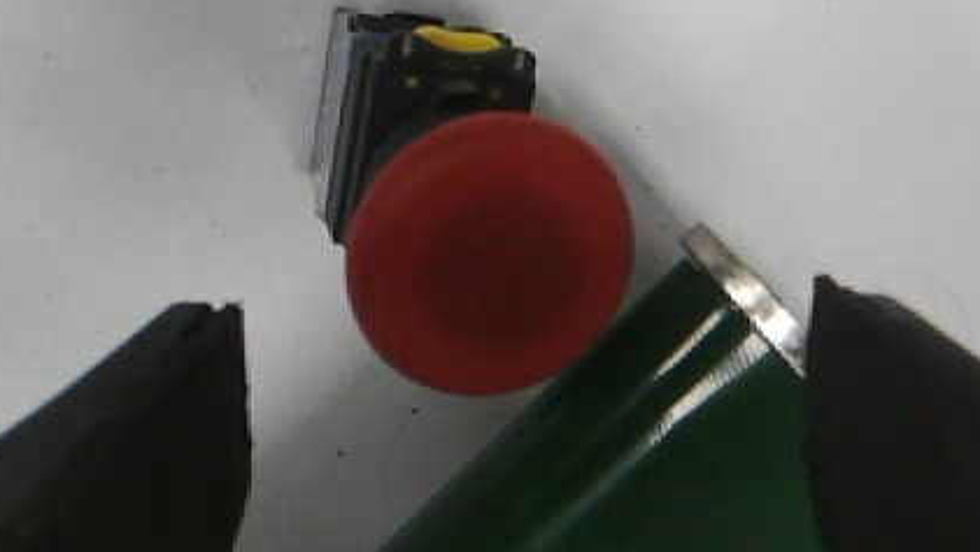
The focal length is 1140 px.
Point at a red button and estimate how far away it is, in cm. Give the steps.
Position in the image: (490, 238)
Endpoints: (348, 252), (631, 252)
Span in pixels = 631 - 348 = 283 px
Actual span ~ 3.8 cm
Depth = focal length * actual span / span in pixels = 1140 * 3.8 / 283 = 15.3 cm
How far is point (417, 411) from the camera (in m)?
0.236
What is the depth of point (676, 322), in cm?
17.2
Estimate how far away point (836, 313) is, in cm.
11.8
